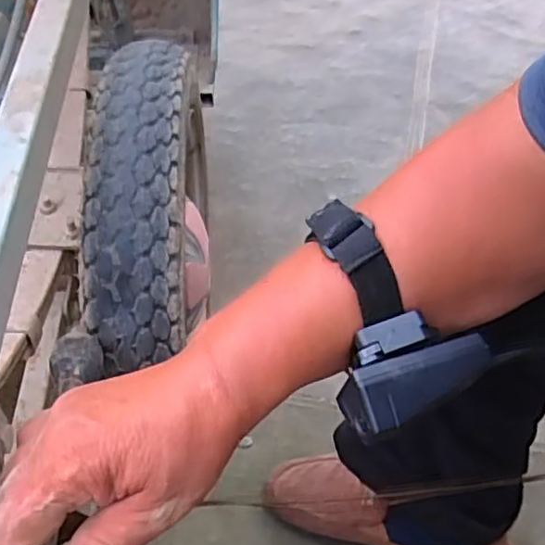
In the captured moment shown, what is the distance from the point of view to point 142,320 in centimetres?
46.6

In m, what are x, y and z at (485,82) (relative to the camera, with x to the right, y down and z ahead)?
(0.403, -0.366, 1.271)

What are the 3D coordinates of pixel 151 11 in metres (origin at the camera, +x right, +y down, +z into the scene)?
(-0.174, -0.371, 0.911)

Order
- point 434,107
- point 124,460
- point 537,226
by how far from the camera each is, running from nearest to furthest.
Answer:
point 124,460
point 537,226
point 434,107

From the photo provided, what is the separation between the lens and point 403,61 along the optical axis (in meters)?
1.31

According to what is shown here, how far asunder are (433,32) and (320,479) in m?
1.03

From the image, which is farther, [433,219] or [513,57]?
[513,57]

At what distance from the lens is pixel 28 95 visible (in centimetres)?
45.1

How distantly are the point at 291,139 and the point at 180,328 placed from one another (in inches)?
29.72

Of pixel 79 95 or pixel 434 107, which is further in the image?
pixel 434 107

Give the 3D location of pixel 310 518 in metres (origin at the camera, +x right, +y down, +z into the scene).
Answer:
(0.038, 0.259, 0.691)

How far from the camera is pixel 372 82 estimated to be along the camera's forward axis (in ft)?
4.20

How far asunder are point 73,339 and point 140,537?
0.620ft

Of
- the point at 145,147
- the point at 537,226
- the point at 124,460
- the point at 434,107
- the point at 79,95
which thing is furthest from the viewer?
the point at 434,107

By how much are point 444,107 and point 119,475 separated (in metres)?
1.09

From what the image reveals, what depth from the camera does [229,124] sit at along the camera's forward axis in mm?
1183

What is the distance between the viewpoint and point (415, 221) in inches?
12.32

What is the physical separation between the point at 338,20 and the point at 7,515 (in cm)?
137.0

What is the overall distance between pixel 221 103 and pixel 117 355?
2.739 ft

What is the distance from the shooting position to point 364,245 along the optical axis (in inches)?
12.39

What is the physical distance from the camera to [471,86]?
4.136ft

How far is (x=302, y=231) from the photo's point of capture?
1053 mm
